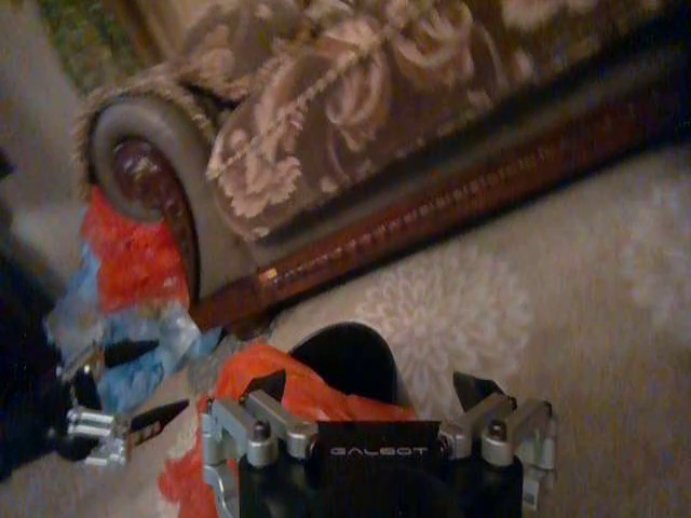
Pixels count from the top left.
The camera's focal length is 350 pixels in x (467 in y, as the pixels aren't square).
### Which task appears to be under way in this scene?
A robot appears to be handling plastic bags around a dark bin, possibly to line it or to collect rubbish.

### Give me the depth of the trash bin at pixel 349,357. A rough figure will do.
19 inches

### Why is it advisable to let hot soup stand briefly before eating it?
Allowing it to cool reduces the risk of burning one's mouth.

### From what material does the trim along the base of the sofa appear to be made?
Dark, polished wood.

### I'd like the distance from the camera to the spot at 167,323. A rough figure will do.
45 inches

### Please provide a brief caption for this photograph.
A robotic gripper is positioned over a carpeted floor beside an ornate upholstered sofa.

